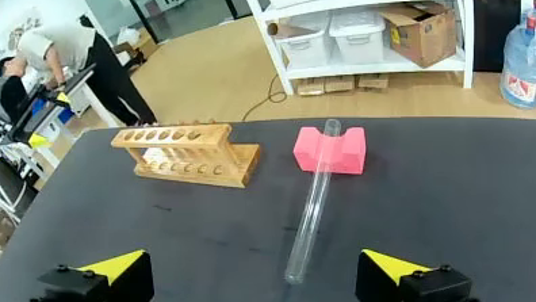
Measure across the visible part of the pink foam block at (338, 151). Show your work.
True span: about 8.5 cm
Endpoints: (294, 151), (366, 151)
Span in pixels = 366 - 294 = 72 px
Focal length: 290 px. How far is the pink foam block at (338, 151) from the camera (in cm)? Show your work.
Distance = focal length * true span / span in pixels = 290 * 8.5 / 72 = 34.2 cm
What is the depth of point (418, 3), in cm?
125.1
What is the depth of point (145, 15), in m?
3.923
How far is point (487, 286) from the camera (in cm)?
18.4
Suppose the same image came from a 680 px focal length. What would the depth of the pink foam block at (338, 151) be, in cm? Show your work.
Distance = focal length * true span / span in pixels = 680 * 8.5 / 72 = 80.3 cm
